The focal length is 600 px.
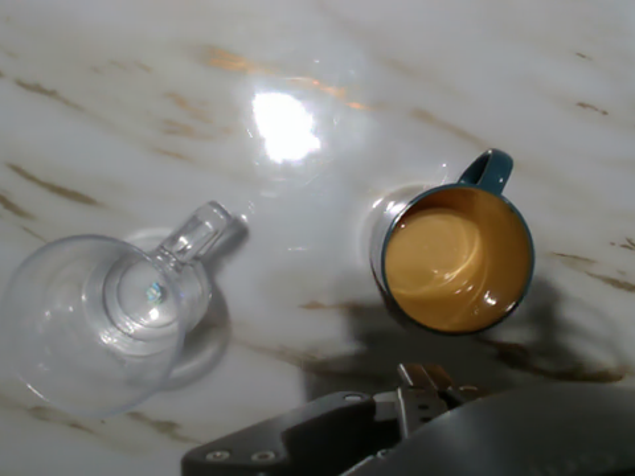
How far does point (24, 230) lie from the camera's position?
427 mm

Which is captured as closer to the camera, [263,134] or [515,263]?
[515,263]

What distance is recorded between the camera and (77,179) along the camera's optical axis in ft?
1.391

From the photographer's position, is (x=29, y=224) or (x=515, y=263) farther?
(x=29, y=224)

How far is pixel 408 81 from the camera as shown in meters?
0.418

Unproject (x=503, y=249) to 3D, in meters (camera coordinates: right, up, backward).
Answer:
(0.114, -0.007, -0.366)

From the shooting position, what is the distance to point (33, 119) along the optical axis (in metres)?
0.422

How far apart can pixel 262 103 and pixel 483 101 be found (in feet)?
0.507

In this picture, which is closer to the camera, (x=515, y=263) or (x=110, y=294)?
(x=515, y=263)

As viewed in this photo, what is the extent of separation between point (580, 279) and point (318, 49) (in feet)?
0.808

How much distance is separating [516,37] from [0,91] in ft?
1.183

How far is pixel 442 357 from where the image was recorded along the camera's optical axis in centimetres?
43.0

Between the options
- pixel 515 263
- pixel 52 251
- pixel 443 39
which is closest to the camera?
pixel 52 251

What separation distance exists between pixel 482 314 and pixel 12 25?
369 mm

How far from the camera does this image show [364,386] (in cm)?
43.2

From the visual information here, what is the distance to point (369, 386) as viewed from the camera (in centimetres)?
43.2

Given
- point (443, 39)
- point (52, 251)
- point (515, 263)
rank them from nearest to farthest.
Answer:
point (52, 251) < point (515, 263) < point (443, 39)

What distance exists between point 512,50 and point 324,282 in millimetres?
208

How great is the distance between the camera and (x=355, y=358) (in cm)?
43.1

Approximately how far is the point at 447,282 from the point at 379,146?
0.354 feet

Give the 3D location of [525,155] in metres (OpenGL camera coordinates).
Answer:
(0.146, 0.058, -0.421)

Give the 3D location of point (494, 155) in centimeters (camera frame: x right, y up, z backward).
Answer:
(10.0, 4.7, -33.9)

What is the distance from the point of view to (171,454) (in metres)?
0.436
